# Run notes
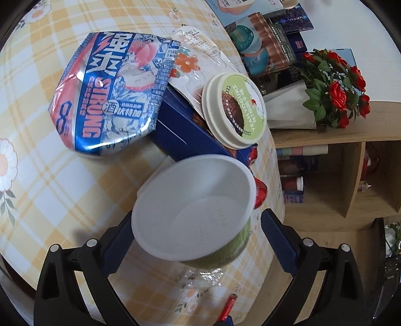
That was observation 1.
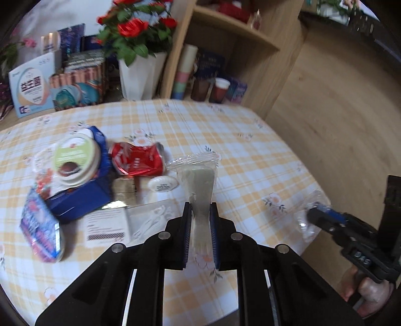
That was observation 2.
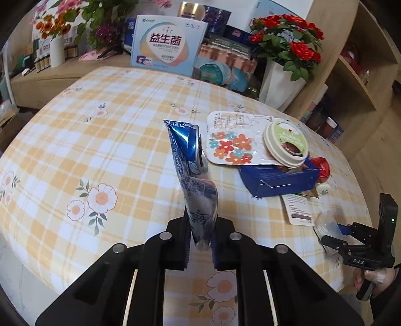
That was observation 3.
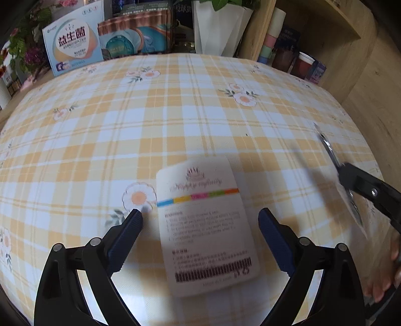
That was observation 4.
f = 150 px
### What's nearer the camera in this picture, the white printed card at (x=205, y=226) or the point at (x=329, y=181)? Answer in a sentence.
Comparing the white printed card at (x=205, y=226) with the point at (x=329, y=181), the nearer to the camera is the white printed card at (x=205, y=226).

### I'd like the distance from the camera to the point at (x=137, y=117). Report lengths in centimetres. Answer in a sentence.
The camera sees the point at (x=137, y=117) at a depth of 17.5cm.

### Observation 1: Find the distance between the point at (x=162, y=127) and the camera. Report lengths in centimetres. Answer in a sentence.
The point at (x=162, y=127) lies at roughly 12.2cm from the camera.

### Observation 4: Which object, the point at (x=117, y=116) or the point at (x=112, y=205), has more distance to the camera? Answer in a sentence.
Between the point at (x=117, y=116) and the point at (x=112, y=205), the more distant from the lens is the point at (x=117, y=116).

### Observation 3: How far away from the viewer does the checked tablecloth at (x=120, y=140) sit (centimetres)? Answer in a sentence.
The camera depth at the checked tablecloth at (x=120, y=140) is 21.4cm.

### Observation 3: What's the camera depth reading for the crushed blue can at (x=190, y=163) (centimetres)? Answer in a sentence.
Relative to the camera, the crushed blue can at (x=190, y=163) sits at a depth of 8.3cm.

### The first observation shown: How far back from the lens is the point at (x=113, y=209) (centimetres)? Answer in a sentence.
The point at (x=113, y=209) appears at a camera distance of 11.4cm.

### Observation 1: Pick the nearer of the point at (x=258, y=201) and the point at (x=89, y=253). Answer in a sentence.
Checking the point at (x=258, y=201) against the point at (x=89, y=253), the one with less depth is the point at (x=89, y=253).

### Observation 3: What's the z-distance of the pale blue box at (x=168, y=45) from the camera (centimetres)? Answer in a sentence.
Along the camera's viewing axis, the pale blue box at (x=168, y=45) is 43.3cm out.

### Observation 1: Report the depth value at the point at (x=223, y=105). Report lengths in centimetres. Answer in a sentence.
The point at (x=223, y=105) has a depth from the camera of 12.8cm.

